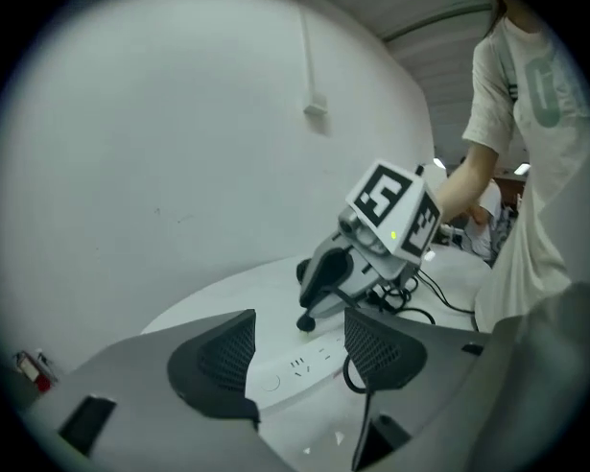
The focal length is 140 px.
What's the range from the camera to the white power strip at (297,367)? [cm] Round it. 13 centimeters
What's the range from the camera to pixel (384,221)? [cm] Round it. 11 centimeters
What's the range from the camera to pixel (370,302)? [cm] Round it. 25 centimeters
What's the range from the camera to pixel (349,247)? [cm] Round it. 17 centimeters
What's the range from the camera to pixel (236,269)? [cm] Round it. 45 centimeters
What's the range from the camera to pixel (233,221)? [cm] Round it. 41 centimeters
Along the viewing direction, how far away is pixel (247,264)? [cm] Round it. 46 centimeters
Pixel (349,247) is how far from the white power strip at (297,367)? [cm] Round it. 16 centimeters
